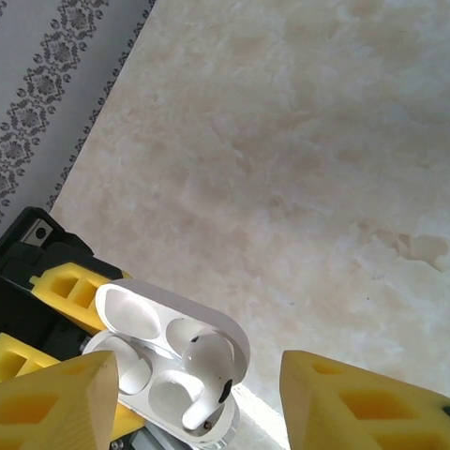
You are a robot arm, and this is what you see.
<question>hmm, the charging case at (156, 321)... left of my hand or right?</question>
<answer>For the charging case at (156, 321), it's left.</answer>
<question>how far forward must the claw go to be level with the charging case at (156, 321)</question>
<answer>I'd say 3.0 cm.</answer>
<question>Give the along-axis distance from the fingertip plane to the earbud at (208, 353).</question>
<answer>1.3 cm ahead.</answer>
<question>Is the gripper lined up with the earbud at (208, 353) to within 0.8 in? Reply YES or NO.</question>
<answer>YES</answer>
